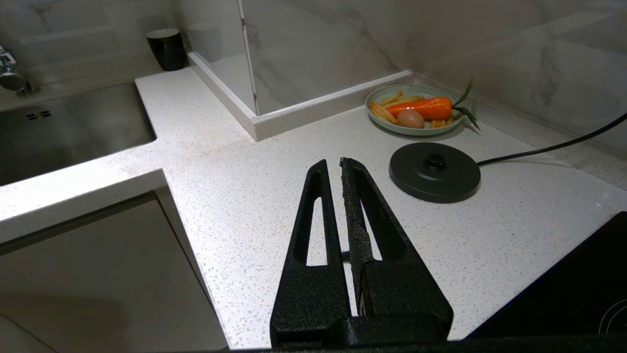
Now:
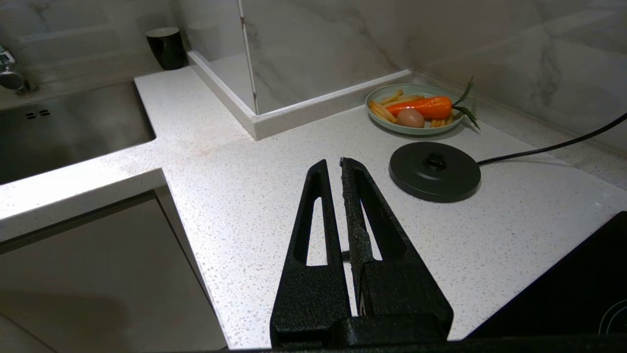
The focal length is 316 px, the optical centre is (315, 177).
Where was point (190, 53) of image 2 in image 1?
[190, 54]
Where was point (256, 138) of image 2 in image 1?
[257, 139]
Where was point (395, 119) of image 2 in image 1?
[395, 120]
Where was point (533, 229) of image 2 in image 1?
[533, 229]
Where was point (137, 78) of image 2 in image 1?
[138, 79]
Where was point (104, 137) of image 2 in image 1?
[105, 138]
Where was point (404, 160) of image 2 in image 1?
[404, 161]
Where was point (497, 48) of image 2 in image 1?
[497, 49]
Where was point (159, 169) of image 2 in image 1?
[160, 170]
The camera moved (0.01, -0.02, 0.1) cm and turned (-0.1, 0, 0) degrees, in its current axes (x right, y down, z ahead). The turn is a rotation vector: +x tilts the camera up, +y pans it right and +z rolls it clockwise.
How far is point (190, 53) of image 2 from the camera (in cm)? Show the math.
Match in image 1: (190, 54)
Lens distortion: small
Without the rotation = (190, 54) rotated by (0.1, 0, 0) degrees = (190, 53)
Parallax in x = 190 - 190 = 0 px, too small to triangulate
Depth by eye ≈ 85.0 cm
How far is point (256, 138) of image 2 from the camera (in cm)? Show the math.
Match in image 1: (257, 139)
Lens distortion: small
Without the rotation = (257, 139) rotated by (0.1, 0, 0) degrees = (257, 138)
Parallax in x = 257 - 256 = 1 px, too small to triangulate
Depth by eye ≈ 58.1 cm
